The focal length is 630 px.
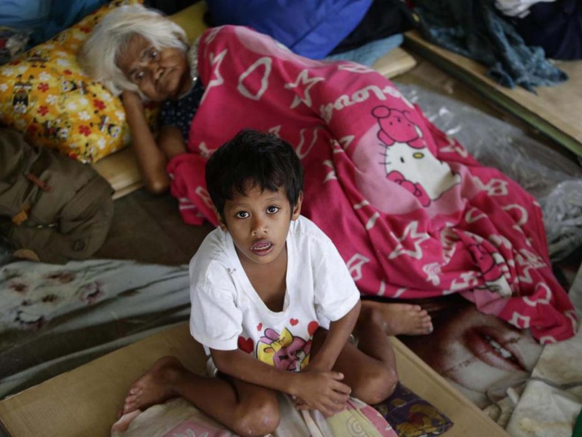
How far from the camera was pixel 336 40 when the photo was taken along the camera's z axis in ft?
7.27

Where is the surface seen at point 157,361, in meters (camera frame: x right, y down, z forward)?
(-0.28, 0.30, 1.34)

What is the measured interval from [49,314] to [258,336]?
0.64 metres

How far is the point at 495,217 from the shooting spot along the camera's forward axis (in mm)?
1655

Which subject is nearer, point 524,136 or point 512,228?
point 512,228

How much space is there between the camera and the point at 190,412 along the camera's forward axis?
48.9 inches

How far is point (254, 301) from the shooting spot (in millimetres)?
1165

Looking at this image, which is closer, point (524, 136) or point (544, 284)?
point (544, 284)

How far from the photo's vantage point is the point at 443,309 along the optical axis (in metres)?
1.59

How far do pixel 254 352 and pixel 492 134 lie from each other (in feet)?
4.06

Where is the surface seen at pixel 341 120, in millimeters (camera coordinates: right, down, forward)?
(133, -257, 1656)

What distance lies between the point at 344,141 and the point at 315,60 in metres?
0.56

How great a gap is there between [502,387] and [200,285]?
29.8 inches

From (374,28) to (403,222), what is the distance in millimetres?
1010

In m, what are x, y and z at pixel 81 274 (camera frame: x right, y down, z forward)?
(-0.56, 0.15, 1.67)

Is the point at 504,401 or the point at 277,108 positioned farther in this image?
the point at 277,108

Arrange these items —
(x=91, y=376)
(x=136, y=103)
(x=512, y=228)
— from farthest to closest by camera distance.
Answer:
(x=136, y=103) → (x=512, y=228) → (x=91, y=376)

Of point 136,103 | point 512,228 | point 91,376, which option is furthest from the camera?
point 136,103

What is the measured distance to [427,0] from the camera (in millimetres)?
2510

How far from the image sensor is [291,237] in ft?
3.83

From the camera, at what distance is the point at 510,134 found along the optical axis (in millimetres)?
2075

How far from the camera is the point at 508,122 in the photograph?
2.14 meters

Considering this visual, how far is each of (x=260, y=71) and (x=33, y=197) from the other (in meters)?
0.71
